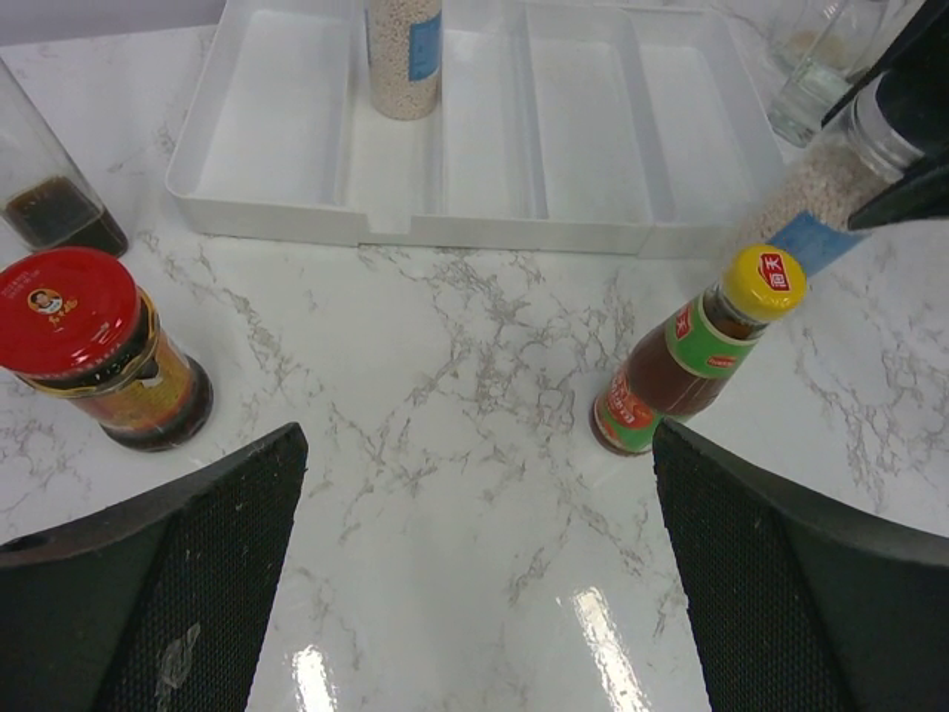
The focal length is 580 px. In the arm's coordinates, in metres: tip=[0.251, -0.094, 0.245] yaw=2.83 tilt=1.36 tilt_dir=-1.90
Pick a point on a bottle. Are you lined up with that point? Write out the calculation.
Bottle: at (679, 367)
Where the gripper would land if it went straight down: (442, 563)
Gap right in the image ~ 0.113 m
Gap up in the image ~ 0.079 m
Image right, in the arm's axes = (cos(yaw), sin(yaw)) = (cos(2.83), sin(2.83)) = (-0.952, 0.307)
Image up, in the arm's axes = (-sin(yaw), cos(yaw)) = (-0.307, -0.952)
Move = gap right * image right + gap up * image up = 0.113 * (-0.952, 0.307) + 0.079 * (-0.307, -0.952) = (-0.132, -0.041) m
Target = tip + move = (0.251, -0.094) + (-0.132, -0.041) = (0.119, -0.135) m
Distance to move = sqrt((-0.132)**2 + (-0.041)**2) = 0.138 m
Lined up (within 0.02 m)? 0.138 >= 0.02, so no
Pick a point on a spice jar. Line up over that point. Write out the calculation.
Spice jar: at (83, 340)
Where the gripper would land if it went straight down: (442, 563)
Gap right in the image ~ -0.166 m
Gap up in the image ~ 0.071 m
Image right, in the arm's axes = (cos(yaw), sin(yaw)) = (cos(2.83), sin(2.83)) = (-0.952, 0.307)
Image up, in the arm's axes = (-sin(yaw), cos(yaw)) = (-0.307, -0.952)
Move = gap right * image right + gap up * image up = -0.166 * (-0.952, 0.307) + 0.071 * (-0.307, -0.952) = (0.136, -0.119) m
Target = tip + move = (0.251, -0.094) + (0.136, -0.119) = (0.387, -0.213) m
Distance to move = sqrt(0.136**2 + (-0.119)**2) = 0.181 m
Lined up before moving (within 0.02 m)? 0.181 >= 0.02, so no
